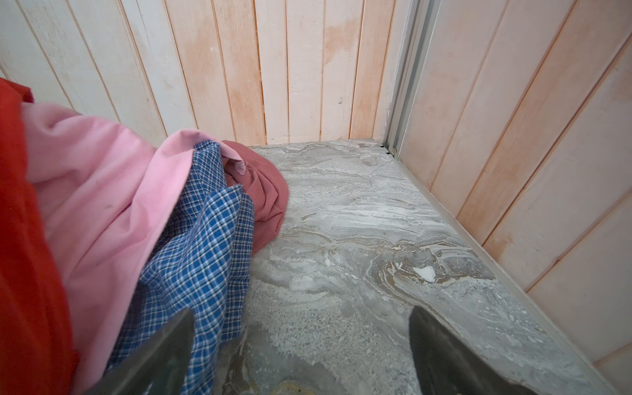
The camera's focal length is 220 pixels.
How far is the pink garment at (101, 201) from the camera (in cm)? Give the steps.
Actual size ≈ 17.5 cm
Edge pixels: (75, 345), (116, 123)
Size in the image = √((116 - 75)² + (345 - 123)²) = 226 px
Distance from the camera = focal length · actual size / size in the image = 220 · 17.5 / 226 = 17.0 cm
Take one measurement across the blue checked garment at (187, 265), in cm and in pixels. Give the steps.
Actual size ≈ 6.8 cm
Edge pixels: (152, 252), (247, 287)
Size in the image = √((247 - 152)² + (287 - 252)²) = 101 px
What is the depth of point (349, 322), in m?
0.192
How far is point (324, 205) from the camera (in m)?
0.308
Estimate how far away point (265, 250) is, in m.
0.251
